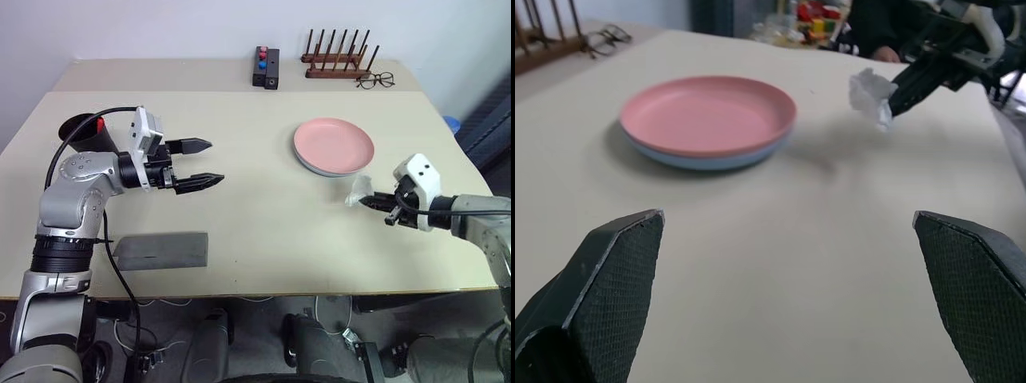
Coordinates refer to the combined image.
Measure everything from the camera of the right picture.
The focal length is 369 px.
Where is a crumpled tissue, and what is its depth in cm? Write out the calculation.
Location: (868, 96)
Endpoints: (850, 81), (890, 107)
Size in the image = √((890 - 850)² + (107 - 81)²) = 48 px
True size ≈ 4.6 cm
Depth = focal length · true size / size in the image = 369 · 4.6 / 48 = 35.4 cm
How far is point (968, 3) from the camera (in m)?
0.292
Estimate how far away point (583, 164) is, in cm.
34.1
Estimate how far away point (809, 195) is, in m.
0.320
